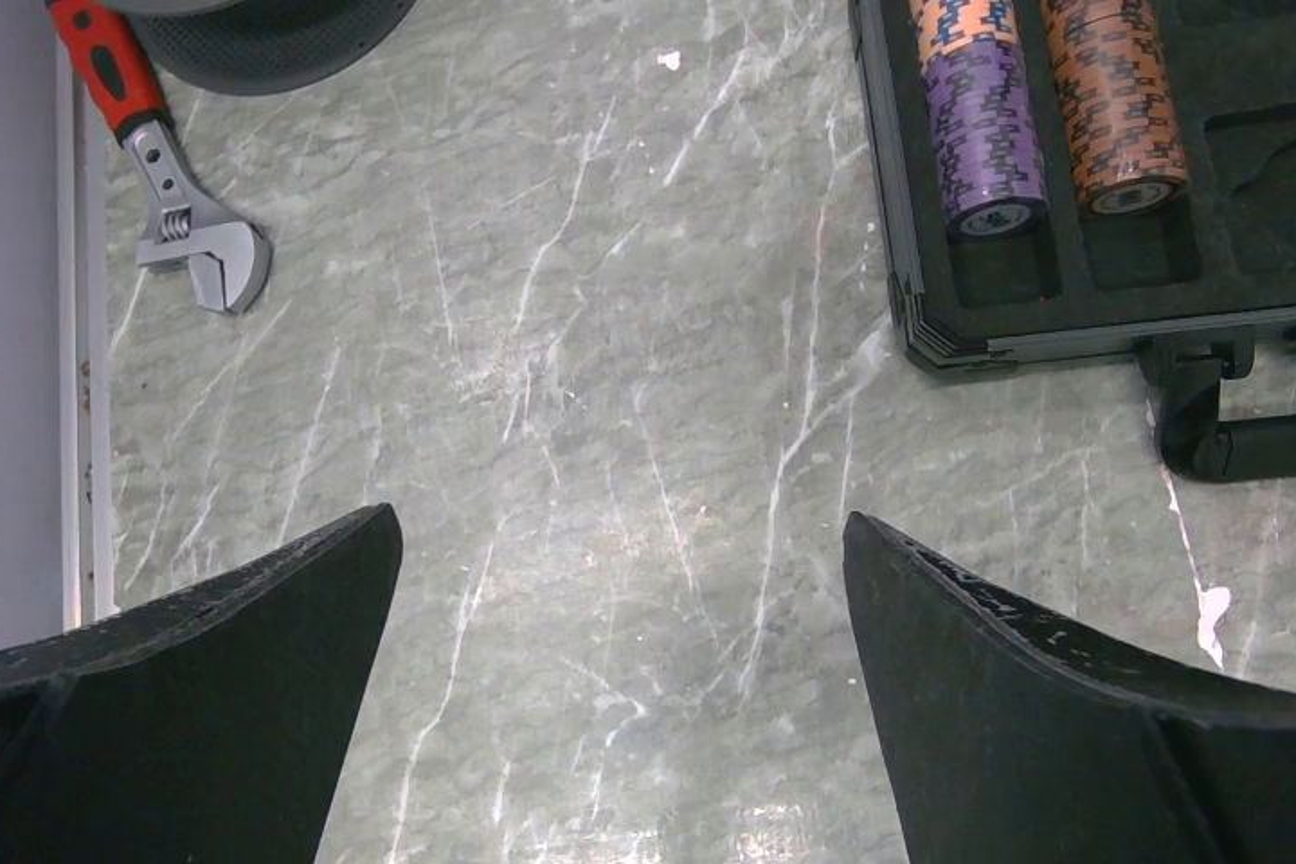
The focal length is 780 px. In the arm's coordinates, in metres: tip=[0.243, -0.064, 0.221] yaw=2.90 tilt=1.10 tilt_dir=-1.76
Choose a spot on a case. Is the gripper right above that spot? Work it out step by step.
Case: at (1273, 260)
Spot straight below the gripper: (685, 572)
Offset right in the image ≈ 0.235 m
Offset up in the image ≈ 0.120 m
Image right, in the arm's axes = (cos(yaw), sin(yaw)) = (cos(2.90), sin(2.90)) = (-0.971, 0.239)
Image up, in the arm's axes = (-sin(yaw), cos(yaw)) = (-0.239, -0.971)
Move = offset right * image right + offset up * image up = 0.235 * (-0.971, 0.239) + 0.120 * (-0.239, -0.971) = (-0.257, -0.060) m
New position = tip + move = (0.243, -0.064) + (-0.257, -0.060) = (-0.014, -0.124) m
Distance to move = sqrt((-0.257)^2 + (-0.060)^2) = 0.264 m
Lined up (within 0.02 m)? 0.264 >= 0.02, so no
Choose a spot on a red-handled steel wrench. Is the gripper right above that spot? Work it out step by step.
Red-handled steel wrench: at (198, 234)
Spot straight below the gripper: (685, 572)
Offset right in the image ≈ -0.253 m
Offset up in the image ≈ 0.169 m
Image right, in the arm's axes = (cos(yaw), sin(yaw)) = (cos(2.90), sin(2.90)) = (-0.971, 0.239)
Image up, in the arm's axes = (-sin(yaw), cos(yaw)) = (-0.239, -0.971)
Move = offset right * image right + offset up * image up = -0.253 * (-0.971, 0.239) + 0.169 * (-0.239, -0.971) = (0.205, -0.225) m
New position = tip + move = (0.243, -0.064) + (0.205, -0.225) = (0.448, -0.289) m
Distance to move = sqrt(0.205^2 + (-0.225)^2) = 0.304 m
Lined up (within 0.02 m)? 0.304 >= 0.02, so no
